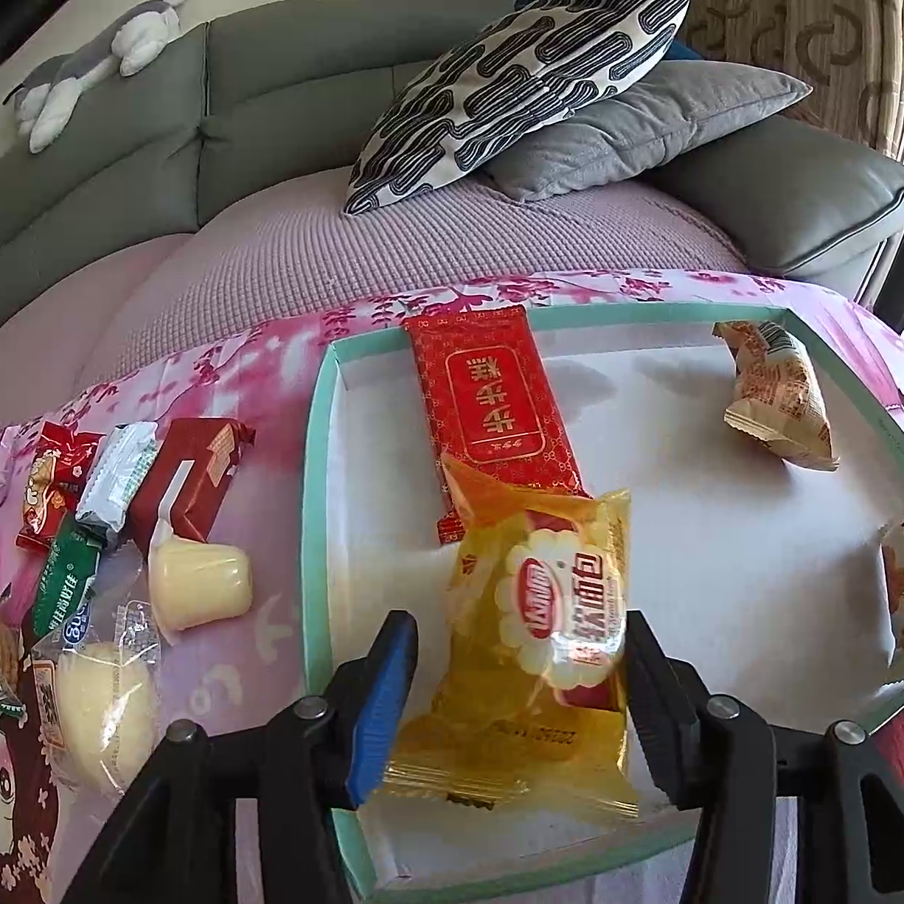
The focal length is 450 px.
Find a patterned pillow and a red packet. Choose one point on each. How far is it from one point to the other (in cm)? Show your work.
Patterned pillow: pixel (417, 146), depth ≈ 32.8 cm
Red packet: pixel (491, 405), depth ≈ 18.4 cm
Offset across the image ≈ 31.6 cm
Depth offset = 32.8 - 18.4 = 14.4 cm
Straight-line distance = √(offset across the image² + depth offset²) = √(31.6² + 14.4²) = 34.7 cm
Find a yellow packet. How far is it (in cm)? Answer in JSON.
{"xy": [523, 719], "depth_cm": 8.9}
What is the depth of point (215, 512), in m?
0.177
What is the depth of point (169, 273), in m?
0.363
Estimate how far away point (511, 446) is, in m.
0.177
